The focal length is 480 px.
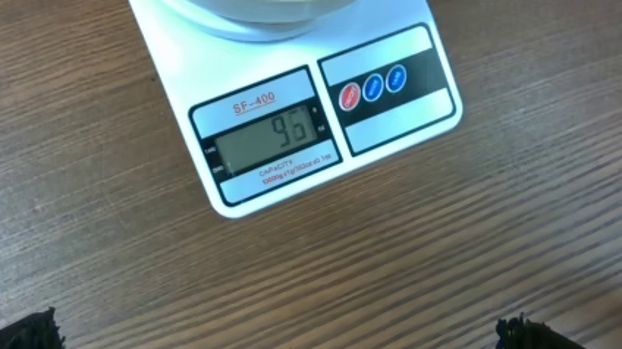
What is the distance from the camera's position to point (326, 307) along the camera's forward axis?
26.8 cm

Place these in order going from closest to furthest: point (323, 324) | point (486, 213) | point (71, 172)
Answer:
point (71, 172), point (323, 324), point (486, 213)

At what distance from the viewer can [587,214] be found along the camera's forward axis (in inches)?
11.96

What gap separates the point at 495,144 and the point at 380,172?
7.6 cm

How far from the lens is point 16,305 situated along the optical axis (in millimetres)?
237

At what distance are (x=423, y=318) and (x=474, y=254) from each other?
49 millimetres

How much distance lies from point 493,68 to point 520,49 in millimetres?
23

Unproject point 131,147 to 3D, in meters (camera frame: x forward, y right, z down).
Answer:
(0.254, -0.097, -0.015)

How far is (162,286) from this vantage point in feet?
0.827

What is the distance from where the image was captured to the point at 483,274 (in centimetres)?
28.8

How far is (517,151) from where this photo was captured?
0.976 ft

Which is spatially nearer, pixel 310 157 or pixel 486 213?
pixel 310 157

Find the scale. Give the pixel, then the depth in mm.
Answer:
(322, 122), 256 mm

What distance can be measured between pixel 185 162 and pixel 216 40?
0.220 feet

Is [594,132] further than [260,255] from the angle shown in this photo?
Yes

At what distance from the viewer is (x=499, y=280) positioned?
290mm

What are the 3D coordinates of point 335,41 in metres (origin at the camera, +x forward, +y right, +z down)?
(0.255, 0.013, -0.071)

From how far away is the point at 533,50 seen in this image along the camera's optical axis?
0.304 metres
